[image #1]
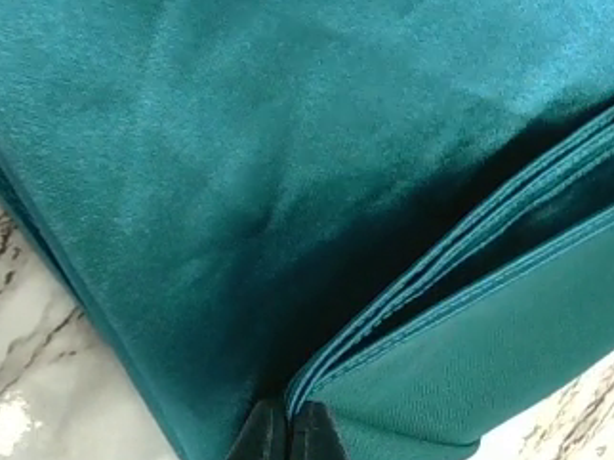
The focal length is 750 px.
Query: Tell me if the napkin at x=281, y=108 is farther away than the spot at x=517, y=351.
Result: No.
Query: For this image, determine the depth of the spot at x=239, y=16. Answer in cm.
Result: 13.9 centimetres.
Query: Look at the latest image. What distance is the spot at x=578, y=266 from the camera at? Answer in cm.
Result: 19.9 centimetres.
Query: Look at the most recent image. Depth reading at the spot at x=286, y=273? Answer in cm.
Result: 16.2 centimetres.
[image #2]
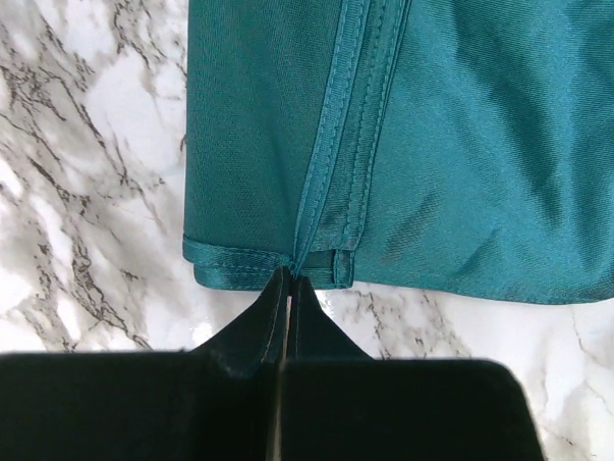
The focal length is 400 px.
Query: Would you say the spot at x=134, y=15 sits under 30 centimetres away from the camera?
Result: Yes.
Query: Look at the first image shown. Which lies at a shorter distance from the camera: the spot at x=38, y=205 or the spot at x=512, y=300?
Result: The spot at x=38, y=205.
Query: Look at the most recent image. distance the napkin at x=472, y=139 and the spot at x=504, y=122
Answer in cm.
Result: 1.3 centimetres.
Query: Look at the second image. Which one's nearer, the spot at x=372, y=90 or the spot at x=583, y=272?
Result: The spot at x=372, y=90.
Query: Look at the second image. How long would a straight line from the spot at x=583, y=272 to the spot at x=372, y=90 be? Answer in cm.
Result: 11.7 centimetres.
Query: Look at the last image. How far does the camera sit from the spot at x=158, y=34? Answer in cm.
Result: 14.3 centimetres.
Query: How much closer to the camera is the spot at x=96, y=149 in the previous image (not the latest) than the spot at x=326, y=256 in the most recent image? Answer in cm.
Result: 2.0 centimetres.
